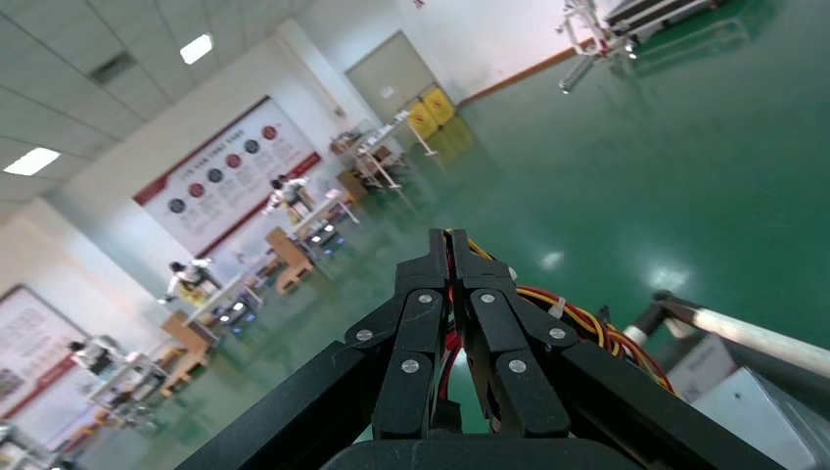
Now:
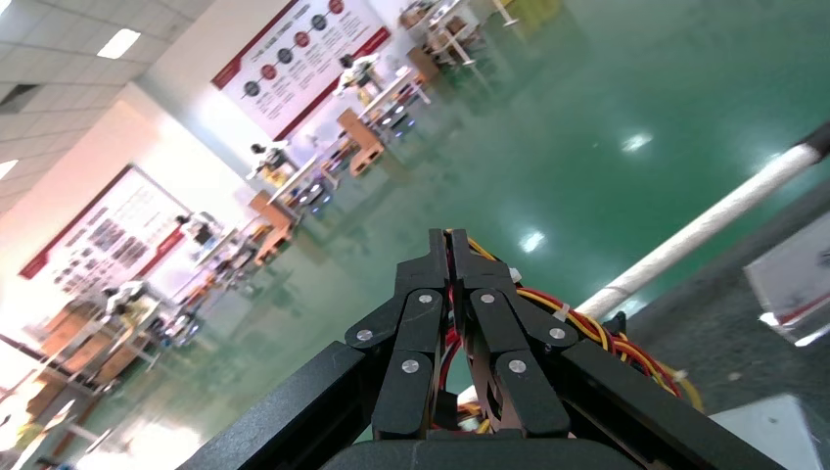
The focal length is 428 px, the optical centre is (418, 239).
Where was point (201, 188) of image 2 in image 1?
[106, 309]
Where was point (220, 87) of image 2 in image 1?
[142, 204]
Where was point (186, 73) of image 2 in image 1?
[104, 190]
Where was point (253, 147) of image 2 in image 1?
[173, 265]
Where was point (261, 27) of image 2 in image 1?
[193, 149]
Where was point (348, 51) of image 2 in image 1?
[280, 172]
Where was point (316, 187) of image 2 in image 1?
[239, 306]
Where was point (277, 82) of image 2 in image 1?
[204, 200]
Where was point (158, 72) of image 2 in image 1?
[72, 189]
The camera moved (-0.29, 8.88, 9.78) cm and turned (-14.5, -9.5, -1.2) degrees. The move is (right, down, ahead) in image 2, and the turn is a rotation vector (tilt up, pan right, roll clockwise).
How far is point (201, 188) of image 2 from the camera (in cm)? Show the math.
In image 1: (106, 309)
Lens distortion: small
Without the rotation = (106, 309) rotated by (14.5, 9.5, 1.2) degrees = (205, 193)
Shift in y = 193 - 188 = 5 px, too small to triangulate
Estimated depth ≈ 736.7 cm
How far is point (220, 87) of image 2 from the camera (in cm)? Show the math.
In image 1: (142, 204)
Lens distortion: small
Without the rotation = (142, 204) rotated by (14.5, 9.5, 1.2) degrees = (224, 93)
Shift in y = 93 - 87 = 6 px, too small to triangulate
Estimated depth ≈ 723.5 cm
